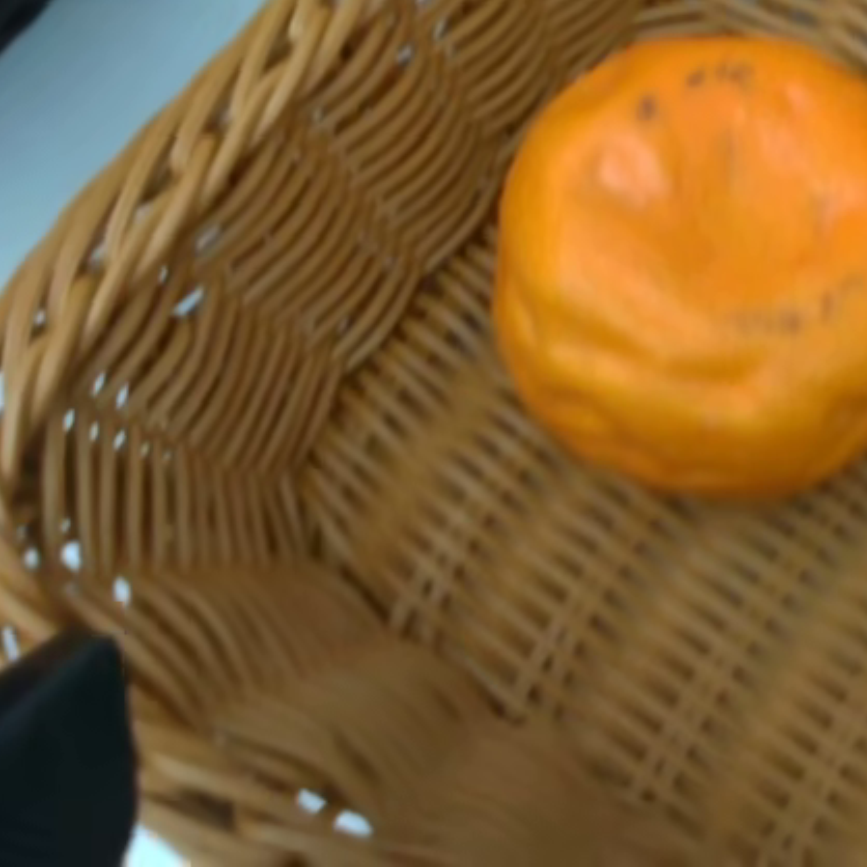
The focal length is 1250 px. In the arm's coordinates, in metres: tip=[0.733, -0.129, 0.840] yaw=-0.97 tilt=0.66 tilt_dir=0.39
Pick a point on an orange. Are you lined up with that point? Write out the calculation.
Orange: pixel (724, 266)
Spot straight below the gripper: (533, 699)
Error right in the picture ~ 0.020 m
Error up in the picture ~ 0.055 m
Picture right, in the arm's axes = (cos(yaw), sin(yaw)) = (cos(-0.97), sin(-0.97)) = (0.565, -0.825)
Picture up, in the arm's axes = (-sin(yaw), cos(yaw)) = (0.825, 0.565)
Move = error right * picture right + error up * picture up = 0.020 * (0.565, -0.825) + 0.055 * (0.825, 0.565) = (0.057, 0.015) m
Target = tip + move = (0.733, -0.129) + (0.057, 0.015) = (0.790, -0.114) m
Length of the move = sqrt(0.057**2 + 0.015**2) = 0.059 m
Lined up (within 0.02 m)? 0.059 >= 0.02, so no
